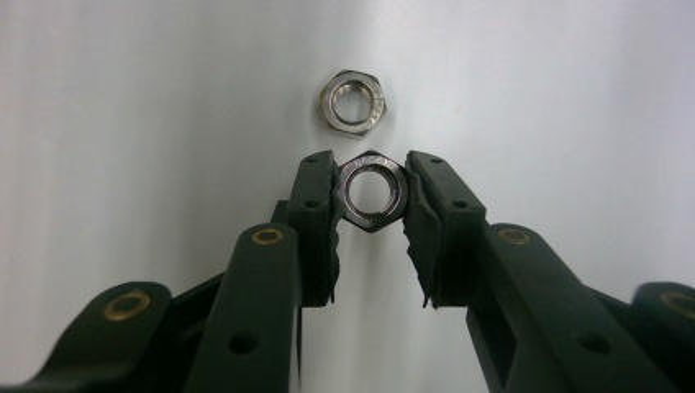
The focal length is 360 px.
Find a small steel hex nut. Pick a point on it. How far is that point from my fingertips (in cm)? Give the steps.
Where the fingertips would meet: pixel (363, 181), depth: about 10.8 cm
Small steel hex nut: pixel (351, 81), depth: about 12.1 cm
Ahead = object depth - fingertip depth = 12.1 - 10.8 = 1.3 cm
Right of the fingertips: about -0.3 cm
Down from the fingertips: about -3.5 cm
Straight-line distance = sqrt(ahead^2 + right^2 + down^2) = sqrt(1.3^2 + (-0.3)^2 + (-3.5)^2) = 3.7 cm
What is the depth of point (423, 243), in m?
0.091
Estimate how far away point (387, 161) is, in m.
0.097
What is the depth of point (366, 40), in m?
0.132
